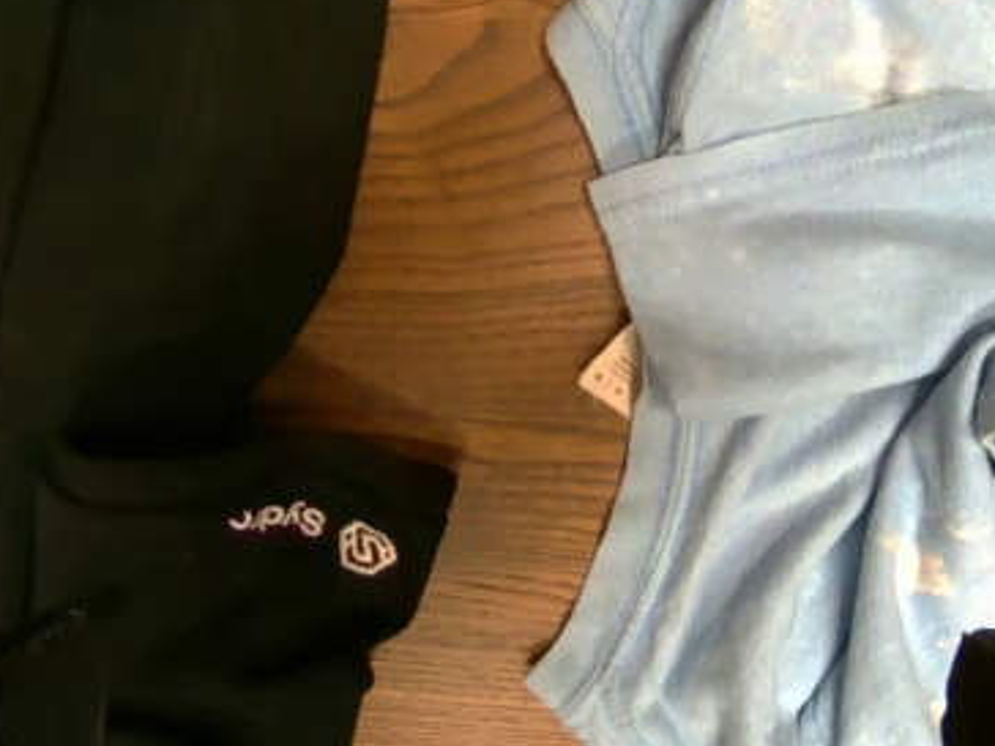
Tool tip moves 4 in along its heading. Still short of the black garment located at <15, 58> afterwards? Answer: yes
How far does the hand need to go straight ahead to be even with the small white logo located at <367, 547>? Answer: Something like 6.0 in.
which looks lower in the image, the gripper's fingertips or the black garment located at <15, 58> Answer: In the image, the gripper's fingertips appear lower than the black garment located at <15, 58>.
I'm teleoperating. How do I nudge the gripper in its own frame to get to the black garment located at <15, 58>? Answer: It's 6.0 in left, 1.3 in up and 7.8 in forward.
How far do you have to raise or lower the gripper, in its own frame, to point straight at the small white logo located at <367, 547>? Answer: Shift 4.2 in down.
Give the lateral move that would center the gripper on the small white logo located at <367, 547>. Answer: Probably 2.0 in left.
